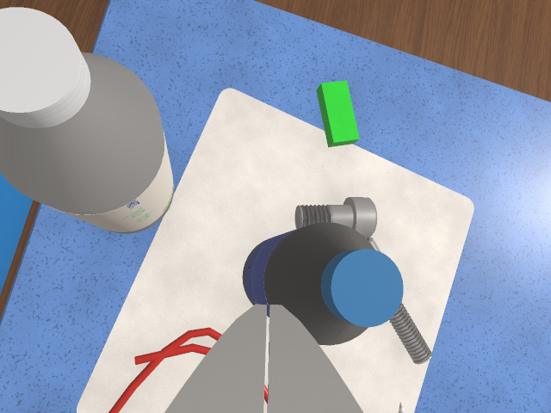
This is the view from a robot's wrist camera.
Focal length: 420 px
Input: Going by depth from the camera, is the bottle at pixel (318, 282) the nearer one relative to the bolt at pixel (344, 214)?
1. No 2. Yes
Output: 2.
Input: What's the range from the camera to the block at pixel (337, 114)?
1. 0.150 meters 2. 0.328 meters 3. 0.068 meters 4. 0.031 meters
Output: 2.
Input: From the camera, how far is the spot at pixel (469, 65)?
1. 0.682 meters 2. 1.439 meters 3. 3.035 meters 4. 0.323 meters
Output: 2.
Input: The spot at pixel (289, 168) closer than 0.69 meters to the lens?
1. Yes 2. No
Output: 1.
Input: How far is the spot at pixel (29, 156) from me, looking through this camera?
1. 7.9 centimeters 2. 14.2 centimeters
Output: 2.
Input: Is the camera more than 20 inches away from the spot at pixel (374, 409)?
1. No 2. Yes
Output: 1.
